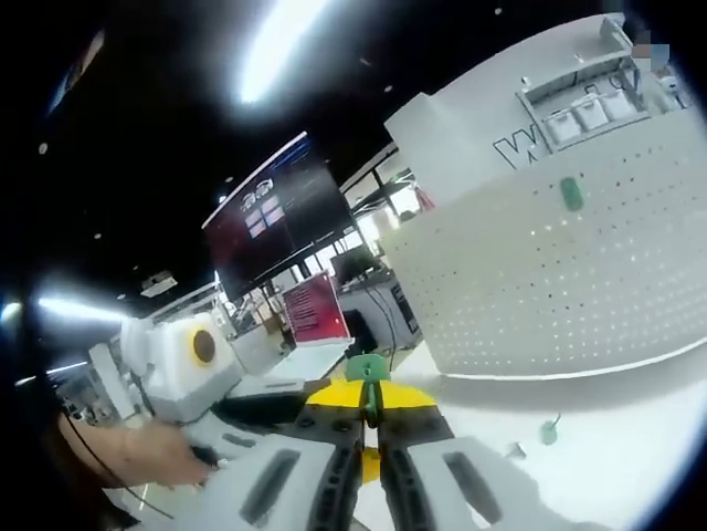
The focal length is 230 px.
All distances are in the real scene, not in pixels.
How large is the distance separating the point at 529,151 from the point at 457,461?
2894mm

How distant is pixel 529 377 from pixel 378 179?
4.288 meters

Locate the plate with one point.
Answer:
(547, 433)

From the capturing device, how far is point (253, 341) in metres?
3.845

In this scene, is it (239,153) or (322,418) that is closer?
(322,418)

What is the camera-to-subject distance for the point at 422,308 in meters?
0.480

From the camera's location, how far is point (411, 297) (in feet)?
1.606

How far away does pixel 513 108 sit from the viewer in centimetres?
175.1

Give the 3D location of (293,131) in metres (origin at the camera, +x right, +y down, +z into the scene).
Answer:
(-0.876, -1.651, 2.287)

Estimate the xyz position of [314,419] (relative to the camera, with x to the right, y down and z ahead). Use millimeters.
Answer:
(-18, 50, 67)

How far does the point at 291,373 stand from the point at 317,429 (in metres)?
0.746

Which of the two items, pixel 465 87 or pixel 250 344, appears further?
pixel 250 344

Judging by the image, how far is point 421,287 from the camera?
45.9cm

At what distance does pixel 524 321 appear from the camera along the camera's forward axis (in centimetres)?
32.4

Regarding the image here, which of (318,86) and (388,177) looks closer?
(318,86)

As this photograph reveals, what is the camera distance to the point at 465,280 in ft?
1.251

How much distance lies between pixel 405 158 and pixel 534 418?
10.072ft

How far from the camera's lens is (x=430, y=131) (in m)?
2.434
